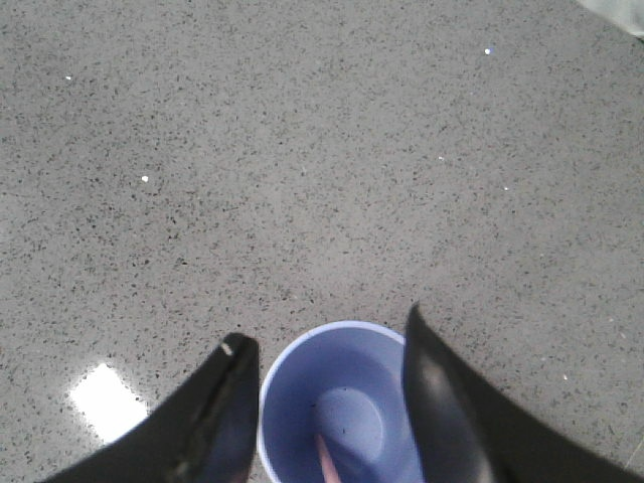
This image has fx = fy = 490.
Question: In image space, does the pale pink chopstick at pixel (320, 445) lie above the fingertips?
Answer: no

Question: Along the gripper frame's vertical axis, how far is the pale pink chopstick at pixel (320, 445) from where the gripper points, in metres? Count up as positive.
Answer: -0.142

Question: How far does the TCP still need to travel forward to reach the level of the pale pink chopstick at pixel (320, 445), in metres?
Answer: 0.124

